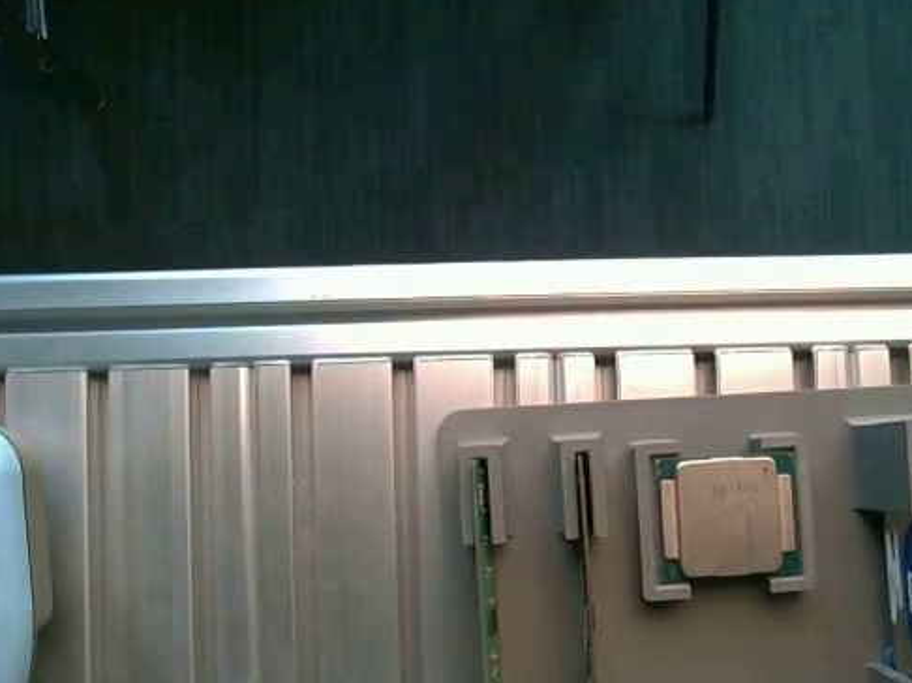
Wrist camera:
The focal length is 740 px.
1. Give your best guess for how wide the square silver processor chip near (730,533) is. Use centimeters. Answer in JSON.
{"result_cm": 3.8}
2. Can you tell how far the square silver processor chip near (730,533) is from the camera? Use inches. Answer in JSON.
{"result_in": 10.7}
